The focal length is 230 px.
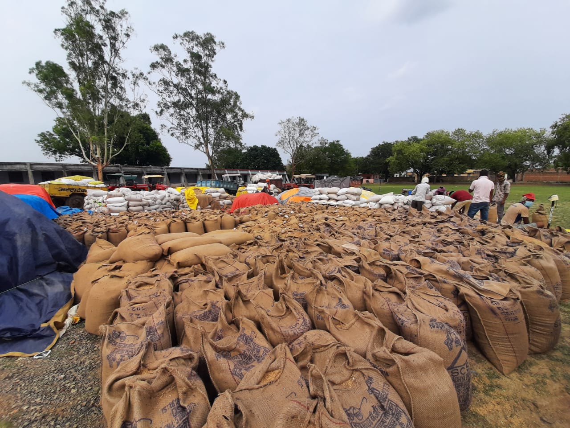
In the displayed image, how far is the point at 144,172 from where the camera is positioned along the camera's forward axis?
2700 centimetres

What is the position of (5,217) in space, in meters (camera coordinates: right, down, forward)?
(-3.13, 0.04, 2.60)

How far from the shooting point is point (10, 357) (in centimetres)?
192

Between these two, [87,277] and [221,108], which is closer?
[87,277]

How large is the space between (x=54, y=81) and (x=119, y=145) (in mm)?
11605

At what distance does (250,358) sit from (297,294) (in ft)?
2.31

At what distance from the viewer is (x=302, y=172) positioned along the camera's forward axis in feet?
130

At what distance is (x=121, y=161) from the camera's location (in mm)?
31312

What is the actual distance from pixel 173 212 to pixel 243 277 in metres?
5.18

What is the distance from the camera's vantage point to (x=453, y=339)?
1.32m

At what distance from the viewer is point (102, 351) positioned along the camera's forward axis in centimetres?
127

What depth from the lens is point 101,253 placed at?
9.72 feet

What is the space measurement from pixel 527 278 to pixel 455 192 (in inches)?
273

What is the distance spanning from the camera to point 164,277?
205cm

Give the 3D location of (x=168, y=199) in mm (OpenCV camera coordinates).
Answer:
(-5191, -668, 10391)

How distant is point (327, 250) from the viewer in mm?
3035

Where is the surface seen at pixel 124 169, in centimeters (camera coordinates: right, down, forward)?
(-1779, -495, 2566)

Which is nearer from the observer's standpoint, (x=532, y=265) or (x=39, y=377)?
(x=39, y=377)

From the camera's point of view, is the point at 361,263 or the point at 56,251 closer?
the point at 361,263

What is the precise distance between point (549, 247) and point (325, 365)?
11.0 ft

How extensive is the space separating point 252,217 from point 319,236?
2.32 metres

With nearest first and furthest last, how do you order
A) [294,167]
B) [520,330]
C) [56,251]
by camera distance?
[520,330] < [56,251] < [294,167]

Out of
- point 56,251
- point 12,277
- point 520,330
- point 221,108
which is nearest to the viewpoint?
point 520,330
